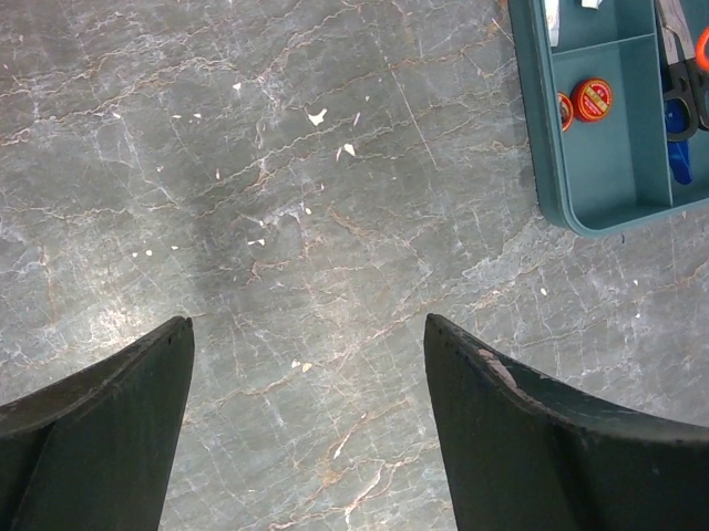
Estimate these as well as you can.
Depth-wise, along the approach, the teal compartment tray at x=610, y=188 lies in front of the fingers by 15.5 centimetres.
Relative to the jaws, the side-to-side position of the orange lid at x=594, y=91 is 17.5 centimetres right.
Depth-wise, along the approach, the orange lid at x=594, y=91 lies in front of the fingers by 18.5 centimetres.
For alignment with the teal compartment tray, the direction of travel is right.
